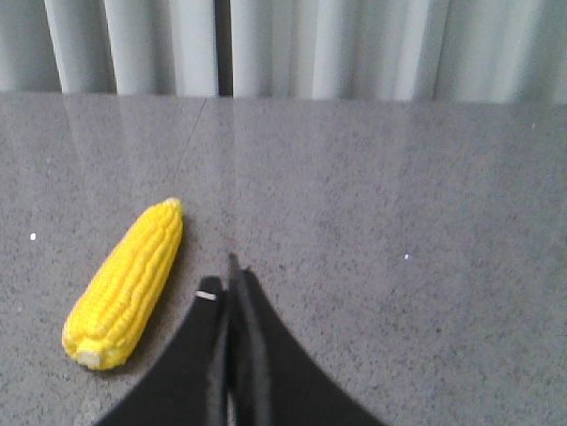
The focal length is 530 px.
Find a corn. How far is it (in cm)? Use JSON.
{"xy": [126, 285], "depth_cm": 36.9}
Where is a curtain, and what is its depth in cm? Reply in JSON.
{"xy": [225, 6], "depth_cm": 72.7}
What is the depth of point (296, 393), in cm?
7.0
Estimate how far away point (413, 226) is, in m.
0.490
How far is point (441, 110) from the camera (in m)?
0.704
